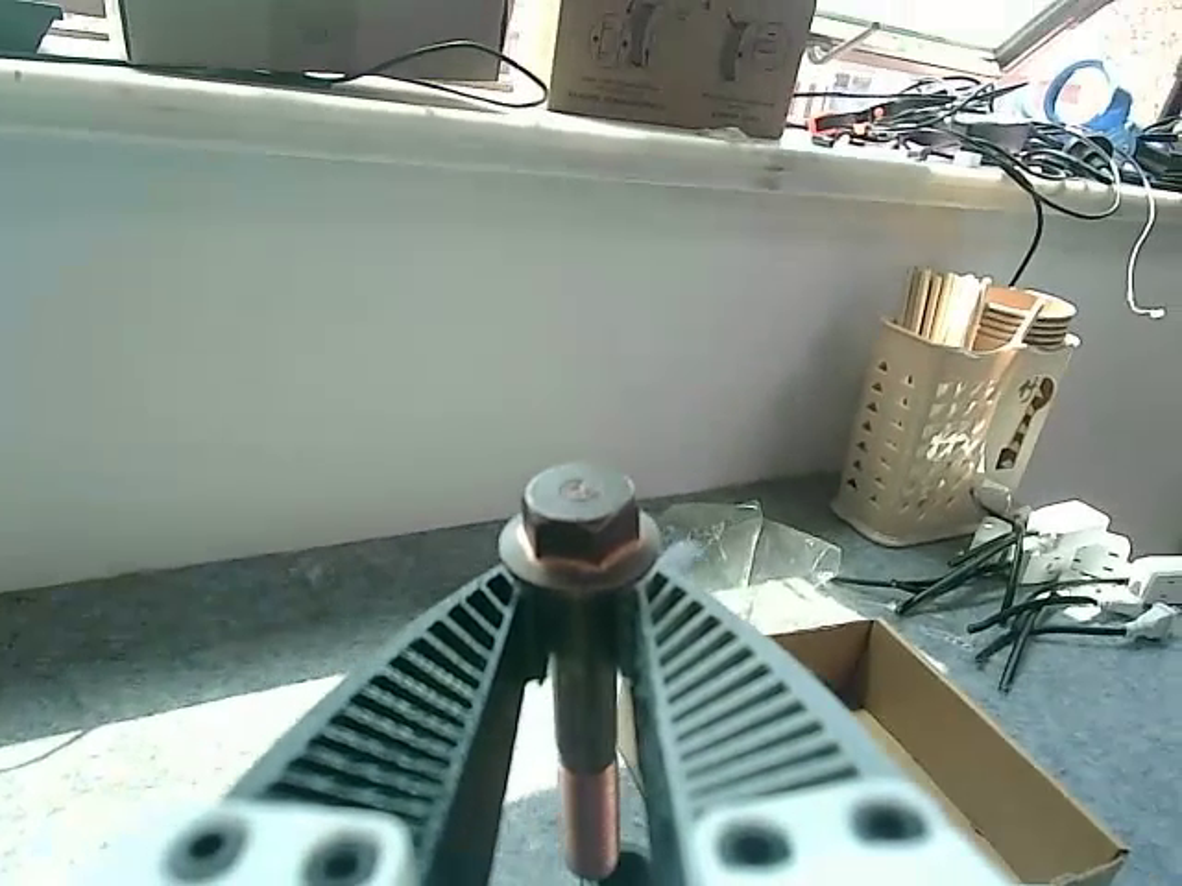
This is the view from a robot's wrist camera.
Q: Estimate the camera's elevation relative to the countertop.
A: 0.293 meters.
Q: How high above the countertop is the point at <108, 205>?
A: 0.203 meters.
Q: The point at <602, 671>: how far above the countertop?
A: 0.219 meters.
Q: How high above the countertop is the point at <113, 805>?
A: 0.000 meters.
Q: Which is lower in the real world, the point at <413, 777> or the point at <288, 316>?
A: The point at <288, 316>.
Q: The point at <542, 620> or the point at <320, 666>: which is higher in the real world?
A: The point at <542, 620>.
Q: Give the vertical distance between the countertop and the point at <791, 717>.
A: 0.232 meters.
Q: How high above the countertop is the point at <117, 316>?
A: 0.149 meters.
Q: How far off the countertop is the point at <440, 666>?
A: 0.225 meters.
